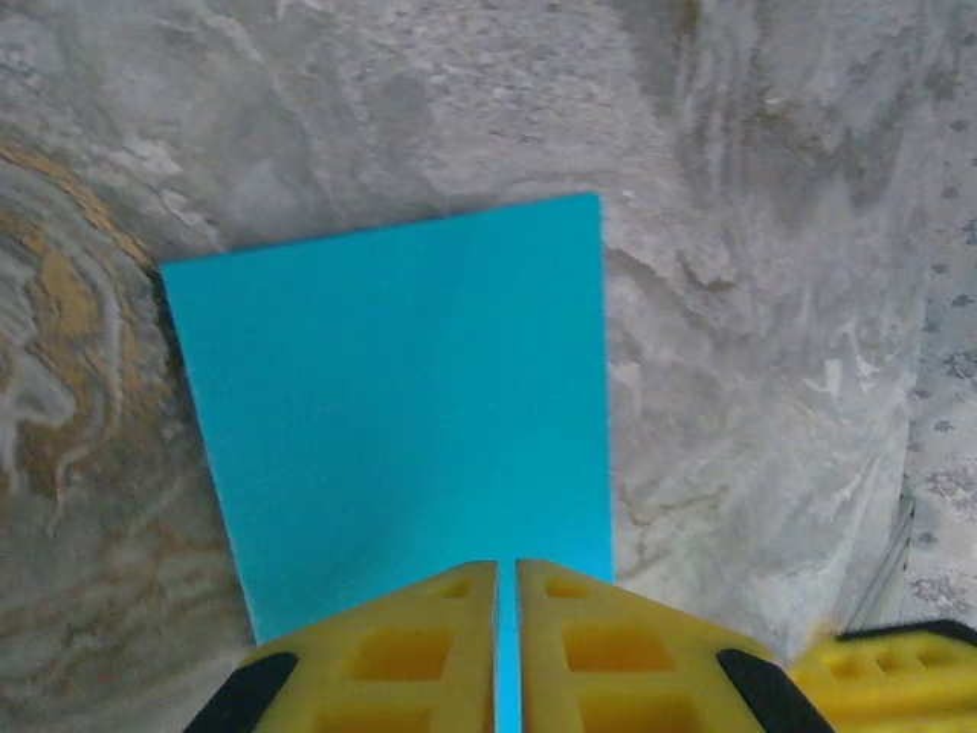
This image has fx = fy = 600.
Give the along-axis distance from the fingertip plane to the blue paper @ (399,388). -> 2.4 centimeters
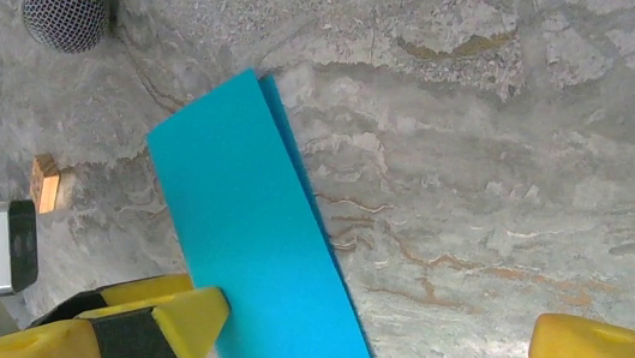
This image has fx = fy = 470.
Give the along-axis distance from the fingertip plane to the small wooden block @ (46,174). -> 32.4 centimeters
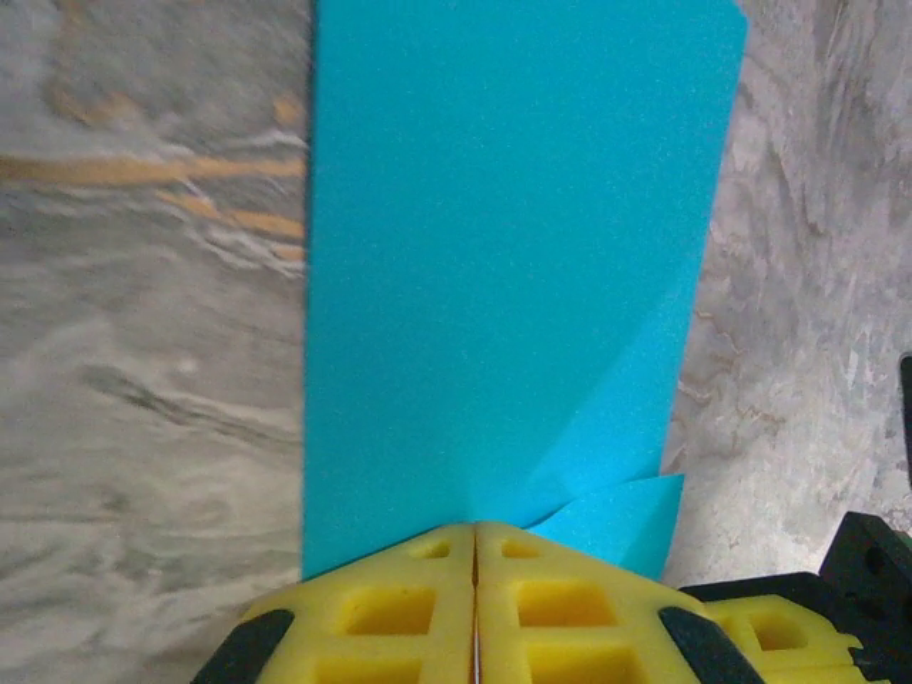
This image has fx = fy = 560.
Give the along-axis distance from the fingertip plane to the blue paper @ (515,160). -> 1.8 centimeters
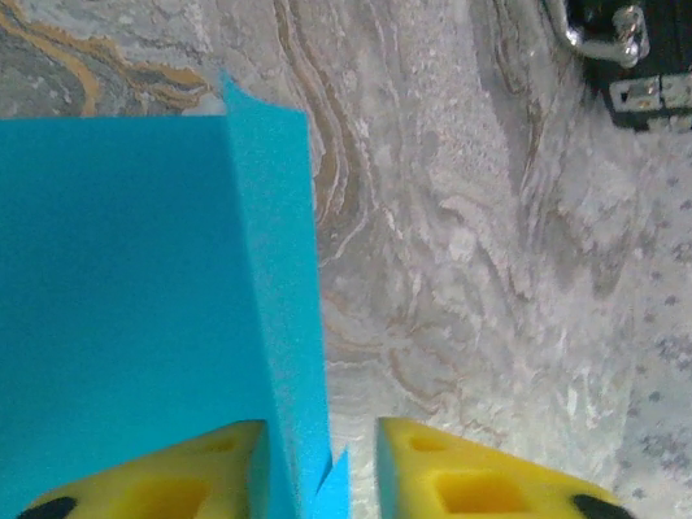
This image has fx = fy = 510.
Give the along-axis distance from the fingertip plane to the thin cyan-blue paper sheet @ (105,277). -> 1.8 centimeters
